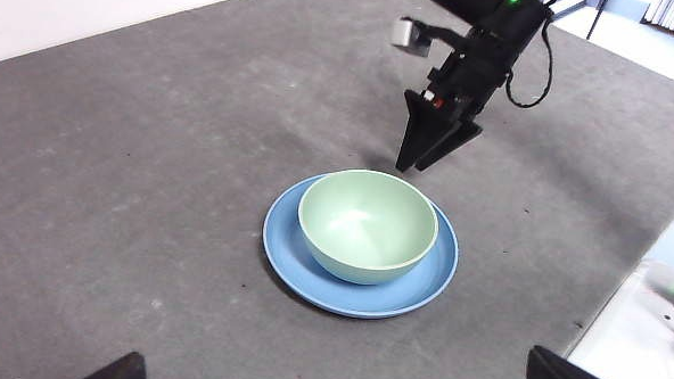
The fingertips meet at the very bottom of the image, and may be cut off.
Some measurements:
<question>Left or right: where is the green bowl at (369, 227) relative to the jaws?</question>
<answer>right</answer>
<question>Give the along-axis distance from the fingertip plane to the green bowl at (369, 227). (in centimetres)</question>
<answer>~42.4 centimetres</answer>
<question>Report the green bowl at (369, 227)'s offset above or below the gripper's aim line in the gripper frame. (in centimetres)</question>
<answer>down 11.2 centimetres</answer>
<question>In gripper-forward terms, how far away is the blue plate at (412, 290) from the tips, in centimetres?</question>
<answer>~35.1 centimetres</answer>
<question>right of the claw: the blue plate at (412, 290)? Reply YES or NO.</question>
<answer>YES</answer>
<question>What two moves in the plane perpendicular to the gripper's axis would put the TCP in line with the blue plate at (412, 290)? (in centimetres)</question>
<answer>right 7.1 centimetres, down 15.3 centimetres</answer>
